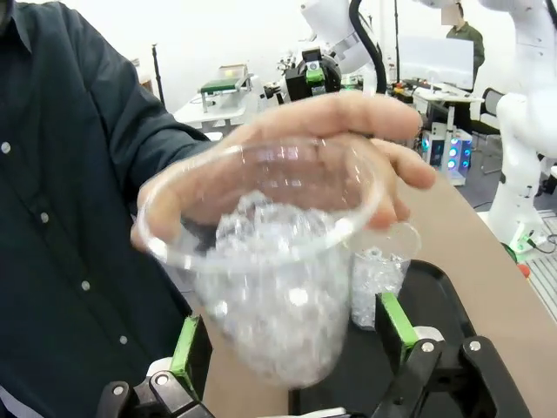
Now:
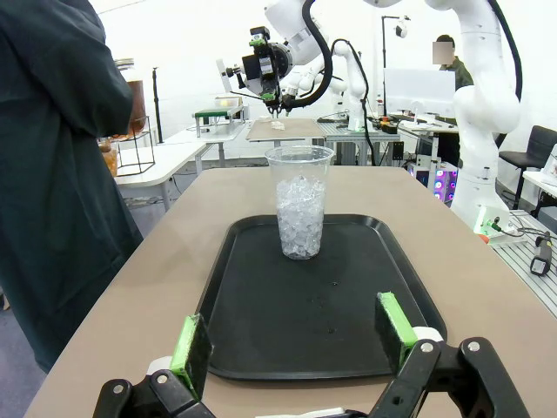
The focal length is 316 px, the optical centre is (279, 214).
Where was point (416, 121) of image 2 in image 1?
[432, 89]
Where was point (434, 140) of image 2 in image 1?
[450, 109]
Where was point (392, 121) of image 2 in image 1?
[407, 88]
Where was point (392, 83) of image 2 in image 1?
[405, 50]
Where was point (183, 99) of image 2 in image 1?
[183, 68]
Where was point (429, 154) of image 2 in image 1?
[444, 122]
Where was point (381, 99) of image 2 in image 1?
[393, 64]
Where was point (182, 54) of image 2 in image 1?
[179, 22]
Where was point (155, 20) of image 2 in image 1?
out of view
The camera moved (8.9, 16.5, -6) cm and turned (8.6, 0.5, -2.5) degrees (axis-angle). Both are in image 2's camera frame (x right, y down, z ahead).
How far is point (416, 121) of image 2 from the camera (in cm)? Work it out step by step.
In image 1: (432, 89)
Lens distortion: too large to triangulate
Estimated depth ~ 229.9 cm
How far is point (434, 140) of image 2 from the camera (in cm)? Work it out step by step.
In image 1: (450, 109)
Lens distortion: too large to triangulate
Estimated depth ~ 224.4 cm
